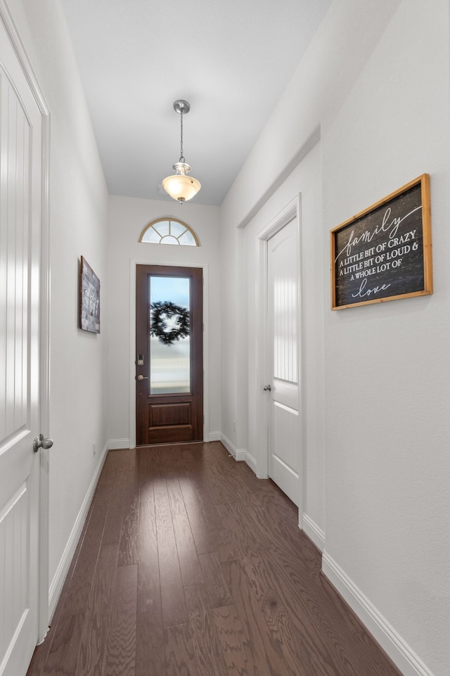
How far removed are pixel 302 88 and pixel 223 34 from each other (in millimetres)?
547

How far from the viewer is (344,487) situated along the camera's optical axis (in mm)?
1655

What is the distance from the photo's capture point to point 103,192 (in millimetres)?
3525

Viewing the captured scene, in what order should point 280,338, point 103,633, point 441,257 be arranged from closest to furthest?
point 441,257 → point 103,633 → point 280,338

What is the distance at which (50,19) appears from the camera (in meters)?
1.59

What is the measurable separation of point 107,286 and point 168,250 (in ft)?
2.84

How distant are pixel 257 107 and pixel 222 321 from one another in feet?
7.35

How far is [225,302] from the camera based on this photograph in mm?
4043

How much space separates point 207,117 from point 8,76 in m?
1.92

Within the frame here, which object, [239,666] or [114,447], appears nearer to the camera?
[239,666]

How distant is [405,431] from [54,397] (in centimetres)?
156

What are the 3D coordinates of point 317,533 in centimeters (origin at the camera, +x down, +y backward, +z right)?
(117, -204, 55)

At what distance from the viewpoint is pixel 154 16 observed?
73.0 inches

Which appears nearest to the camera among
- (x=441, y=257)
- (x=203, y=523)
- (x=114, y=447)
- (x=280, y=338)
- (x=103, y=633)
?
(x=441, y=257)

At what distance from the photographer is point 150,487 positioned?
292cm

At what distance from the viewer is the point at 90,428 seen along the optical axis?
9.00ft

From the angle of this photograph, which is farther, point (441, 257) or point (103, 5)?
point (103, 5)

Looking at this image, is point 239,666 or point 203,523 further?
point 203,523

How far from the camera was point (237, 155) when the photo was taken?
3207 mm

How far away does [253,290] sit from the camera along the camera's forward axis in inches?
128

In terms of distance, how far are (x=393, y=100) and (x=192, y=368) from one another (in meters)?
3.34

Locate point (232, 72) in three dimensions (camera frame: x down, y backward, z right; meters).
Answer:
(-1.74, -2.23, 0.05)

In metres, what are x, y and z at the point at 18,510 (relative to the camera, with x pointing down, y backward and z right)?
(0.60, -1.19, -0.72)
